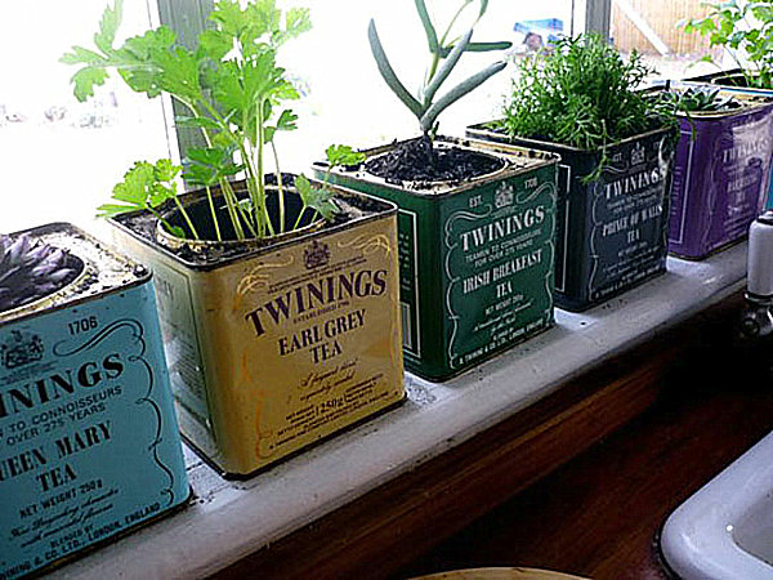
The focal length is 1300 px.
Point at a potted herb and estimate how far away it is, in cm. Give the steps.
Location: (597, 164)
Opposite edges: (568, 40), (622, 290)
Apparent size = √((622 - 568)² + (290 - 40)²) = 256 px
Physical size ≈ 16.4 cm
Distance from the camera = focal length · physical size / apparent size = 1300 · 16.4 / 256 = 83.3 cm
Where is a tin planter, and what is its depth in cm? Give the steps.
Location: (277, 331)
Opposite edges: (174, 391), (396, 264)
Apparent size = √((396 - 174)² + (391 - 264)²) = 256 px
Physical size ≈ 13.5 cm
Distance from the camera = focal length · physical size / apparent size = 1300 · 13.5 / 256 = 68.6 cm
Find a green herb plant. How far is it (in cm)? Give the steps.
Location: (581, 96)
Opposite edges: (505, 98), (658, 102)
Apparent size = √((658 - 505)² + (102 - 98)²) = 153 px
Physical size ≈ 9.8 cm
Distance from the camera = focal length · physical size / apparent size = 1300 · 9.8 / 153 = 83.3 cm
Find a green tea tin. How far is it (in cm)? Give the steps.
Location: (472, 255)
Opposite edges: (459, 371), (482, 145)
Apparent size = √((482 - 459)² + (371 - 145)²) = 227 px
Physical size ≈ 13.5 cm
Distance from the camera = focal length · physical size / apparent size = 1300 · 13.5 / 227 = 77.3 cm
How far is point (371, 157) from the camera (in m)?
0.800
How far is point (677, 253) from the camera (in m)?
0.953
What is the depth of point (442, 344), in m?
0.774
